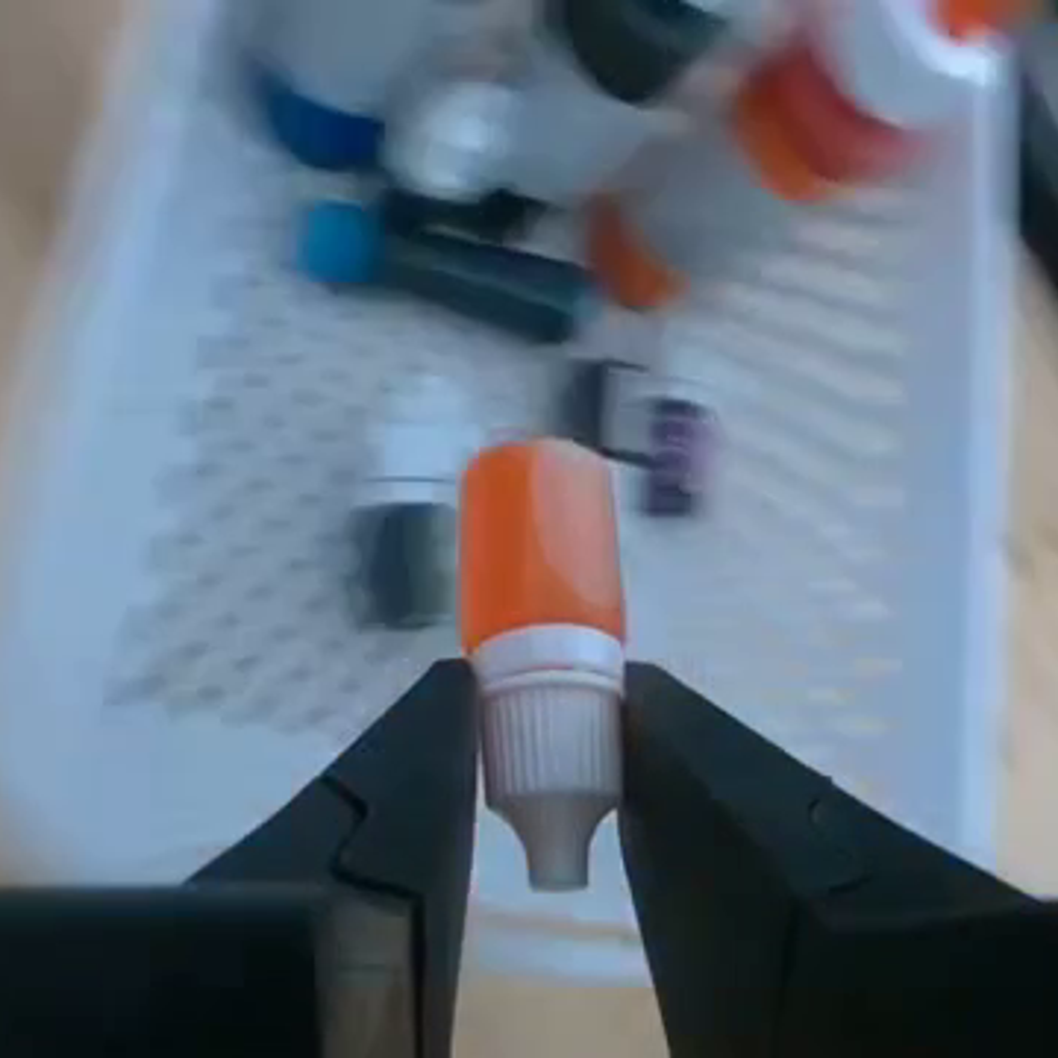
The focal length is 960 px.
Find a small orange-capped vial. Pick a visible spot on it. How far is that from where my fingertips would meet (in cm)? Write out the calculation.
Where the fingertips would meet: at (564, 697), depth ≈ 10.9 cm
Small orange-capped vial: at (542, 568), depth ≈ 10.4 cm
Forward = object depth - fingertip depth = 10.4 - 10.9 = -0.5 cm
Right of the fingertips ≈ -0.3 cm
Down from the fingertips ≈ -1.5 cm
Distance = √(forward² + right² + down²) = √((-0.5)² + (-0.3)² + (-1.5)²) = 1.6 cm
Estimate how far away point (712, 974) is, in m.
0.073
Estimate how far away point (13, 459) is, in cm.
18.5
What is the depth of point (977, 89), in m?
0.165
